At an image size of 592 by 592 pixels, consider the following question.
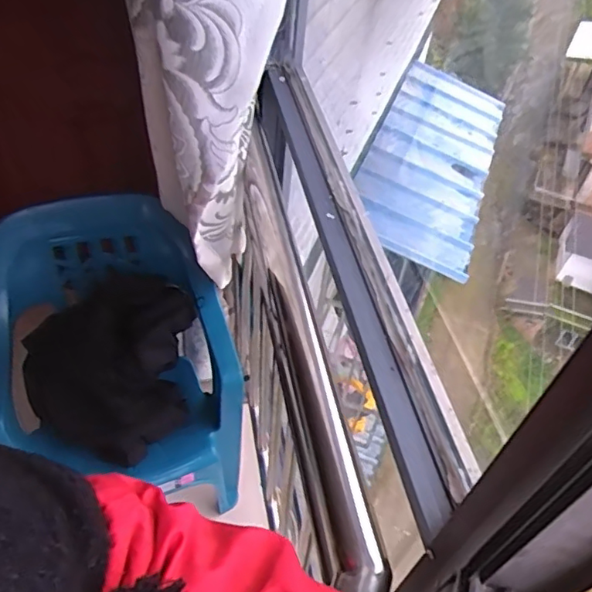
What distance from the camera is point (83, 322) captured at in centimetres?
113.9

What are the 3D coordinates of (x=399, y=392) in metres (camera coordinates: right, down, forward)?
(0.114, 0.107, 0.616)

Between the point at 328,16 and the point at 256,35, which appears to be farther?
the point at 328,16

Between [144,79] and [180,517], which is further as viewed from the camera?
[144,79]

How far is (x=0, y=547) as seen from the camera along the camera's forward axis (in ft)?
0.65

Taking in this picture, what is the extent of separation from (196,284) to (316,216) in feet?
1.65

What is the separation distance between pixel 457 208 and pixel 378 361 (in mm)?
2324

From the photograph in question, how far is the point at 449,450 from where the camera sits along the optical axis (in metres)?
0.54

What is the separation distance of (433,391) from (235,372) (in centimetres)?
67.1

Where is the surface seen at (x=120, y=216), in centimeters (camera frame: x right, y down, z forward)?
(-36.3, -16.6, 116.0)

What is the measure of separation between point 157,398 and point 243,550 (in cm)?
85.3

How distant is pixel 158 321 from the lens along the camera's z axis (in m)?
1.13

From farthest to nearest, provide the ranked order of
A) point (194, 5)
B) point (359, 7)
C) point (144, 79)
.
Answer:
point (359, 7), point (144, 79), point (194, 5)

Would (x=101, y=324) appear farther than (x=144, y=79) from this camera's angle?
Yes

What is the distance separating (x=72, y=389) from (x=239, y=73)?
0.78m

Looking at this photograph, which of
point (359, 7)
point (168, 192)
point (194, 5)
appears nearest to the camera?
point (194, 5)

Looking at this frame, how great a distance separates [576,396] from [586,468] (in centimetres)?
4.5

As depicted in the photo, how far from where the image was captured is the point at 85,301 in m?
1.19

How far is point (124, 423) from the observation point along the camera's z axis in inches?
44.04

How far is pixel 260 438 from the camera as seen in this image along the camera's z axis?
4.428 feet

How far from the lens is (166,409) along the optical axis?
1161mm

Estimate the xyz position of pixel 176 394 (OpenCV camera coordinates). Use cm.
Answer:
(-26.2, 21.6, 122.7)

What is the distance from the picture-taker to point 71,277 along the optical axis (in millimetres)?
1190
